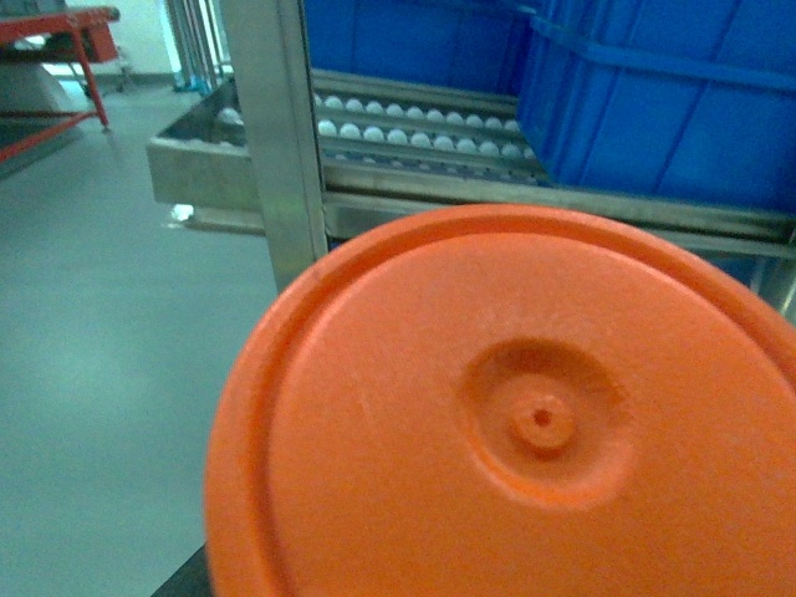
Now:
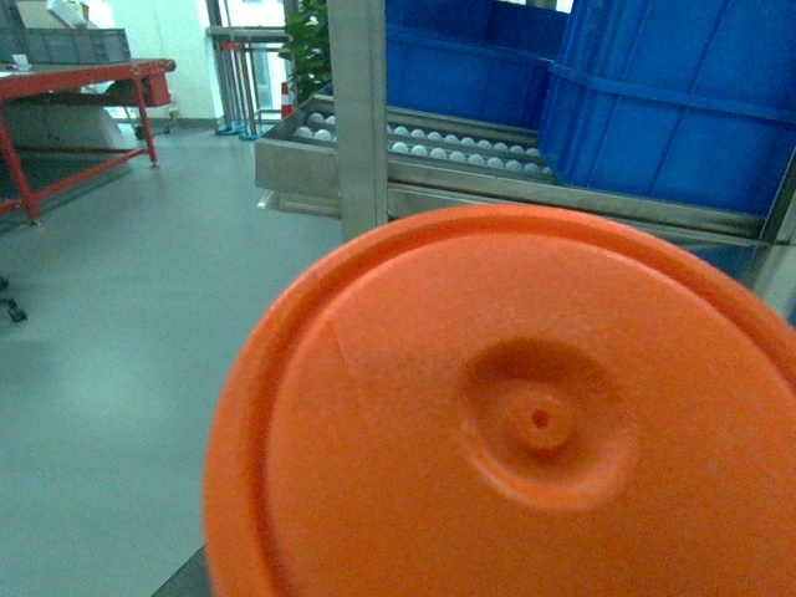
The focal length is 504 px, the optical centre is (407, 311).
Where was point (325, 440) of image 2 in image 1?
moved
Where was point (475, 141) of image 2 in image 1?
[444, 114]
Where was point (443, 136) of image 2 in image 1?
[405, 109]
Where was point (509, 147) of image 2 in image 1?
[484, 121]
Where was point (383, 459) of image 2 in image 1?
moved
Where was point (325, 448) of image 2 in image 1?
moved
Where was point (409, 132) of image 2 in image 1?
[364, 106]
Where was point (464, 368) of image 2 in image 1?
moved
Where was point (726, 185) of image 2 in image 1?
[751, 177]
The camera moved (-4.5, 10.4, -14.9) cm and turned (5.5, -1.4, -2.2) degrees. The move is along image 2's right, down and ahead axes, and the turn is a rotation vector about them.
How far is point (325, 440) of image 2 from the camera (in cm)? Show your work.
Match in image 1: it moved, so can't triangulate
Estimated depth ≈ 7.2 cm
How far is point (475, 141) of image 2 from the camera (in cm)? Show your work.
Match in image 1: (444, 114)
Lens distortion: small
Without the rotation = (444, 114) rotated by (-5.5, 1.4, 2.2) degrees = (461, 169)
Shift in y = 169 − 141 = 28 px
Pixels from centre = 169 − 311 = -142 px
Depth = (focal length × move down − pixels from centre × move ahead) / shift = (504 × 10.4 − (-142) × (-14.9)) / 28 = (5241.6 − 2115.8) / 28 = 3125.8 / 28 = 111.6 cm
